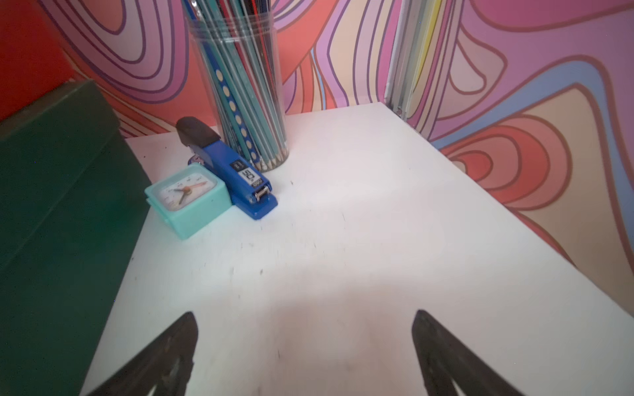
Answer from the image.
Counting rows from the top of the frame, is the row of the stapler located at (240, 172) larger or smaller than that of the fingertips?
The row number is smaller for the stapler located at (240, 172).
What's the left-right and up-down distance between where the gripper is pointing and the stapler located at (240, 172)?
0.068 meters to the left and 0.011 meters up should do it.
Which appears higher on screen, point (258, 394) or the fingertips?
In the frame, the fingertips appear higher than point (258, 394).
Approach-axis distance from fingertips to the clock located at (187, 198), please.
Estimated 0.128 meters.
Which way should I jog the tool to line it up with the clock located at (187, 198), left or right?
Confirmed: left.
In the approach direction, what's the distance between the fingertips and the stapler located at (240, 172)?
0.144 meters forward.
